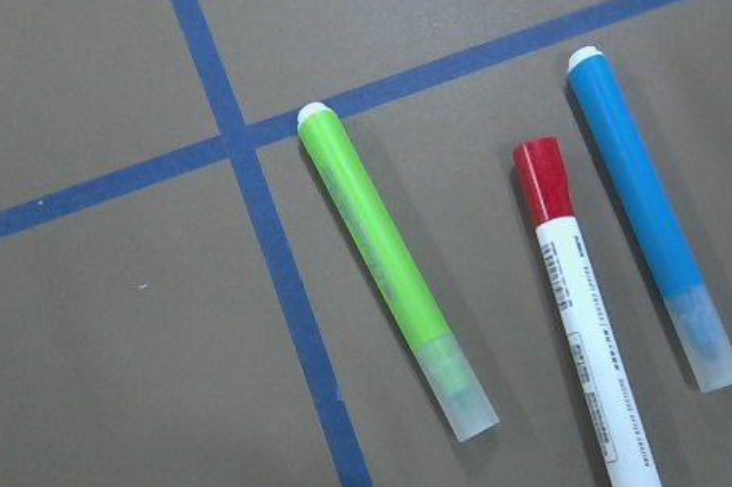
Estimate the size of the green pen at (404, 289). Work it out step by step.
Real span ≈ 13.2 cm
Endpoints: (307, 105), (479, 431)
Span in the image = sqrt((479 - 307)^2 + (431 - 105)^2) = 369 px
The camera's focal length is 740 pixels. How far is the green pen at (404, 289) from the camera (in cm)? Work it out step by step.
Distance from the camera = focal length * real span / span in the image = 740 * 13.2 / 369 = 26.5 cm
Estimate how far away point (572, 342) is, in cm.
25.4
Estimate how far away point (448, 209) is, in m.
0.275
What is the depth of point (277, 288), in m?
0.268
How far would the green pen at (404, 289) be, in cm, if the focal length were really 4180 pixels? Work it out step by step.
Distance from the camera = focal length * real span / span in the image = 4180 * 13.2 / 369 = 149.5 cm
